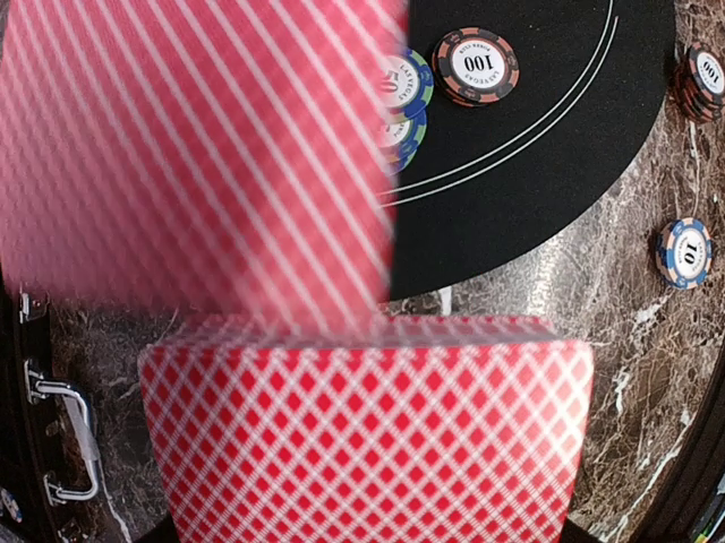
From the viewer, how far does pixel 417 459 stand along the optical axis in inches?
1.78

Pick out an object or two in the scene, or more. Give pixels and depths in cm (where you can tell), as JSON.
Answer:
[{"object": "top card", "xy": [193, 148]}, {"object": "deck", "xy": [363, 430], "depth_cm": 4.6}]

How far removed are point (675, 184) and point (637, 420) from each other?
0.14 m

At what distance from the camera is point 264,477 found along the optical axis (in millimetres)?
47

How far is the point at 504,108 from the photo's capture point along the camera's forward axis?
0.17 metres

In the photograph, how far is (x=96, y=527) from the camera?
0.23 metres

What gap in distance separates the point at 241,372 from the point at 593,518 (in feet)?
0.93

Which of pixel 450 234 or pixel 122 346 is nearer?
pixel 450 234

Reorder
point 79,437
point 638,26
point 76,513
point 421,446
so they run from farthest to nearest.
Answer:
point 76,513 → point 79,437 → point 638,26 → point 421,446

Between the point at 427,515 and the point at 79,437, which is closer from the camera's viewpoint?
the point at 427,515

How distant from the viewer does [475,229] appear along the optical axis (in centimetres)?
17.8

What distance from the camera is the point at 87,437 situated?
20.4cm

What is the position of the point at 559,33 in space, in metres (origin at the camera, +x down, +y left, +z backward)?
(-0.129, -0.111, -0.161)

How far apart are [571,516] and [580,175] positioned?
21.7 cm

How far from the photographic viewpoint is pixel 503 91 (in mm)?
158

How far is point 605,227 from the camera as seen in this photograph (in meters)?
0.17

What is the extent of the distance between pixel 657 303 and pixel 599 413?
0.238 ft

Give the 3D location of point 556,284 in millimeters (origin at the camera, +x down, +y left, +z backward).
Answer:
(6, -104, -180)
